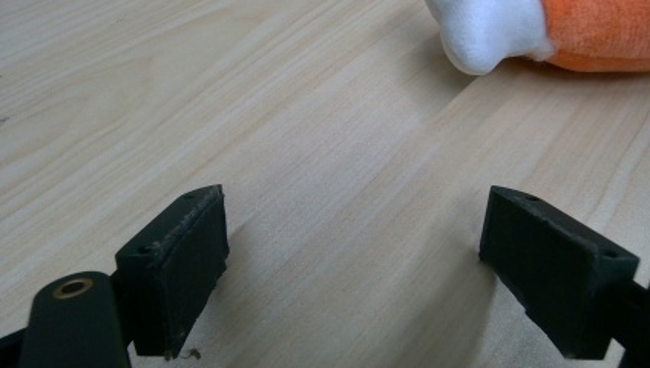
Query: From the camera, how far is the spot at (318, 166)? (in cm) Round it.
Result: 12 centimetres
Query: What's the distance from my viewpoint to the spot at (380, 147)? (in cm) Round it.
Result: 13 centimetres
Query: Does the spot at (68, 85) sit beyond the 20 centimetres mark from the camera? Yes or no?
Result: no
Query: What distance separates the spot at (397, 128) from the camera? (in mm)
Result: 131 millimetres
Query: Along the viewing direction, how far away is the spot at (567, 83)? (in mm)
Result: 141 millimetres
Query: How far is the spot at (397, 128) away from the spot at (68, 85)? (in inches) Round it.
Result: 6 inches
